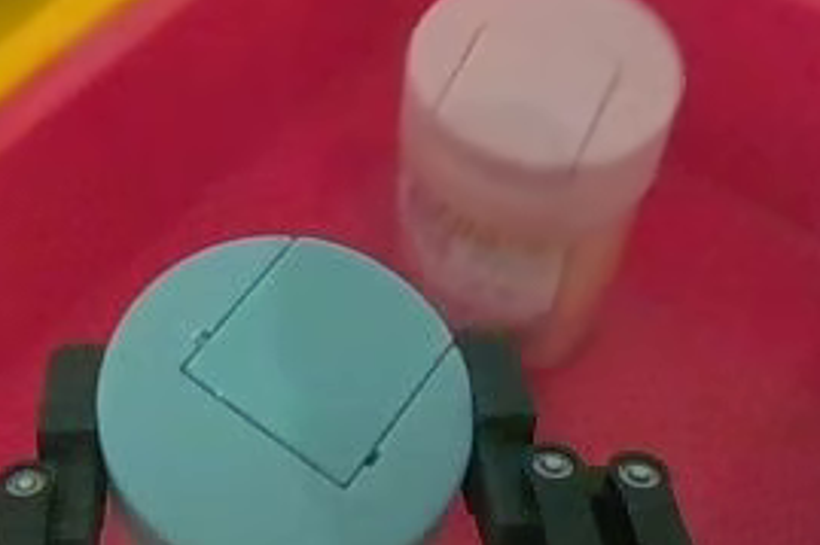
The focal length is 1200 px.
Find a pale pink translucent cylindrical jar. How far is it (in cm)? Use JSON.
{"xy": [541, 156], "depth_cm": 20.7}
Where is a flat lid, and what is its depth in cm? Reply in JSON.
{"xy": [272, 418], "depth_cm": 14.6}
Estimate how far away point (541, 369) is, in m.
0.264
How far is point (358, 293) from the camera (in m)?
0.155
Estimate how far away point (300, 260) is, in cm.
15.8
